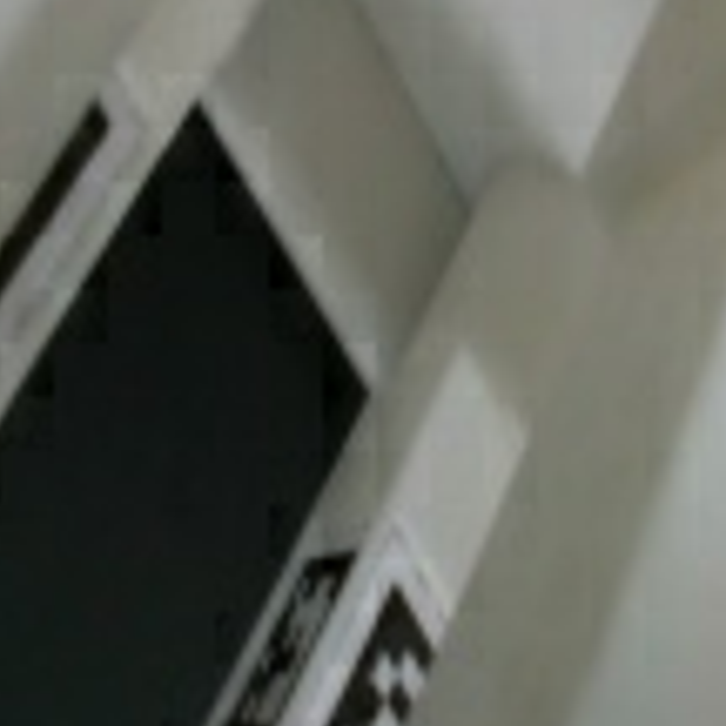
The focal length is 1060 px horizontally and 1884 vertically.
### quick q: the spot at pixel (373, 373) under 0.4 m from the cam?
yes

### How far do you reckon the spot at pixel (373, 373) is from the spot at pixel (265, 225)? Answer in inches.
Roughly 1.0 in in a straight line.

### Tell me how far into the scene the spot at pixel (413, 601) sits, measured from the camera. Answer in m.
About 0.149 m.

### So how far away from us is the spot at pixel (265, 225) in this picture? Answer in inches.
That's 7.3 in.

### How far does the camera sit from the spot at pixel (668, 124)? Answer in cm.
I'd say 10.8 cm.

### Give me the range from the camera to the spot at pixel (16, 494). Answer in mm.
195 mm, roughly.

